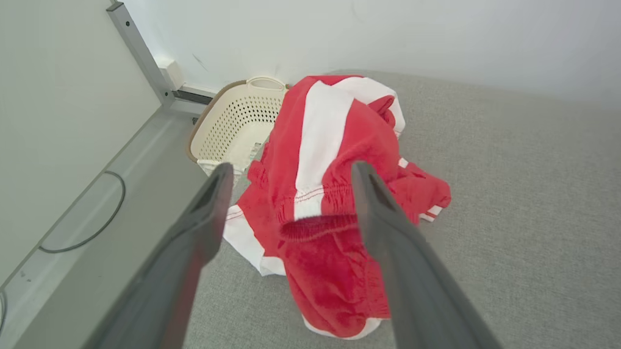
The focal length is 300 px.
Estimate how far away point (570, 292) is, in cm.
22.7
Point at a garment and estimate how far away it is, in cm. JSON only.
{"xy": [326, 186], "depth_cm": 18.7}
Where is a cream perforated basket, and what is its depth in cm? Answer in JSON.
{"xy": [230, 112], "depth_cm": 86.3}
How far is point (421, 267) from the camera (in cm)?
6.9
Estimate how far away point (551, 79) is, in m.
0.51
